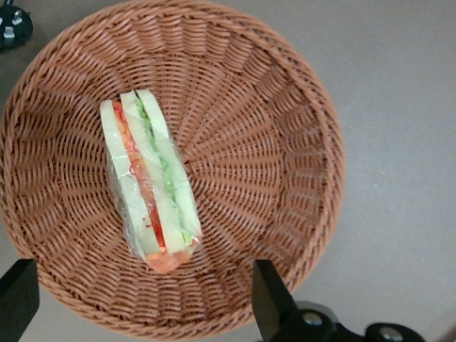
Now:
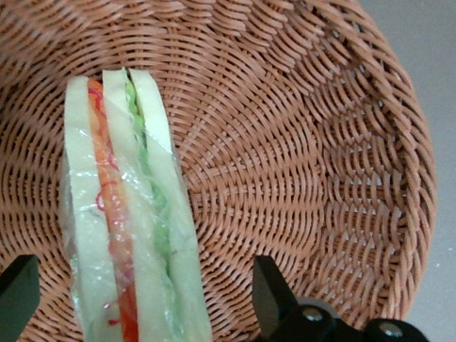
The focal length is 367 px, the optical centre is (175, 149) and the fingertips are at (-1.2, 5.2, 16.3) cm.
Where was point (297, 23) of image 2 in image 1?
[235, 43]
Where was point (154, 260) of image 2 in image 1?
[165, 194]
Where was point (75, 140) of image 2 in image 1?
[111, 139]
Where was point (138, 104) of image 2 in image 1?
[145, 111]
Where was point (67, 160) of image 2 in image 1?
[108, 151]
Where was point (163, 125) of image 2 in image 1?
[162, 122]
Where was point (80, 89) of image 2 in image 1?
[108, 108]
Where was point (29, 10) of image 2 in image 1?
[70, 66]
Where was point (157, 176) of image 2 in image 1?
[162, 151]
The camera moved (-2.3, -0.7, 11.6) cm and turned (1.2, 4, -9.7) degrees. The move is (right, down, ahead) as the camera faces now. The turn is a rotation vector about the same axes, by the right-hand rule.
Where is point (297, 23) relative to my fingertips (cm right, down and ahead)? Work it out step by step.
Match in image 1: (235, 43)
Lens distortion: small
Corrected for the turn = (235, 43) rotated by (-1.2, -4, 9.7) degrees = (225, 62)
Parallax in x = 225 − 297 = -72 px
Pixels from centre = 225 − 175 = 50 px
Depth = (focal length × move right − pixels from centre × move ahead) ÷ parallax = (367 × (-2.3) − 50 × 11.6) ÷ (-72) = (-844.1 − 580) ÷ (-72) = -1424.1 ÷ (-72) = 19.8 cm
Right of the camera = (x − centre x) × depth ÷ focal length = (297 − 175) × 19.8 ÷ 367 = 6.6 cm
Down from the camera = (y − centre y) × depth ÷ focal length = (23 − 149) × 19.8 ÷ 367 = -6.8 cm
From the fingertips = (right, down, depth) − fingertips = (6.6, -6.8, 19.8) − (-1.2, 5.2, 16.3) = (7.8, -12.0, 3.5) cm
Between the fingers? no
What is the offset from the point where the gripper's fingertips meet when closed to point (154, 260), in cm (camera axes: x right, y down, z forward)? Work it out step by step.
Match in image 1: (165, 194)
Lens distortion: small
Corrected for the turn = (165, 194) rotated by (-1.2, -4, 9.7) degrees = (131, 198)
Parallax in y = 198 − 260 = -62 px
Pixels from centre = 198 − 149 = 49 px
Depth = (focal length × move down − pixels from centre × move ahead) ÷ parallax = (367 × (-0.7) − 49 × 11.6) ÷ (-62) = (-256.9 − 568.4) ÷ (-62) = -825.3 ÷ (-62) = 13.3 cm
Right of the camera = (x − centre x) × depth ÷ focal length = (154 − 175) × 13.3 ÷ 367 = -0.8 cm
Down from the camera = (y − centre y) × depth ÷ focal length = (260 − 149) × 13.3 ÷ 367 = 4.0 cm
From the fingertips = (right, down, depth) − fingertips = (-0.8, 4.0, 13.3) − (-1.2, 5.2, 16.3) = (0.4, -1.2, -3.0) cm
Between the fingers? maybe
